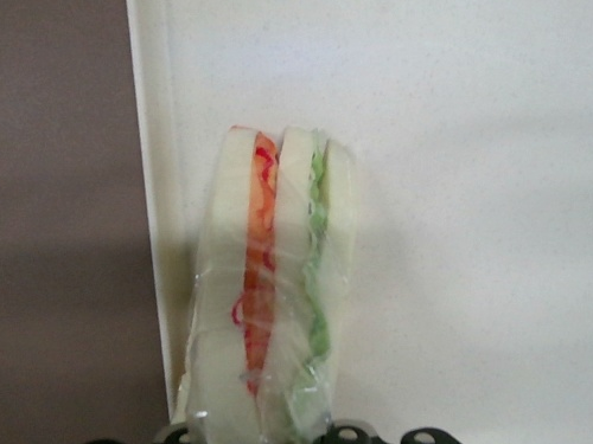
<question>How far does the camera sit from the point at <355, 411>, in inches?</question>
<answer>Maybe 8 inches.</answer>
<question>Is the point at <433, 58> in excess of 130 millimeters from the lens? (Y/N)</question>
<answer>Y</answer>
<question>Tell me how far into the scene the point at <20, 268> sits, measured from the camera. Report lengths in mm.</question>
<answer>206 millimeters from the camera.</answer>
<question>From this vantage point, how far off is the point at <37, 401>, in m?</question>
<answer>Roughly 0.21 meters from the viewpoint.</answer>
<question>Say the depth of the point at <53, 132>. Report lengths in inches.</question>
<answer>That's 8 inches.</answer>
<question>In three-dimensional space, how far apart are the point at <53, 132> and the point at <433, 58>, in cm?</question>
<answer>They're about 16 centimeters apart.</answer>
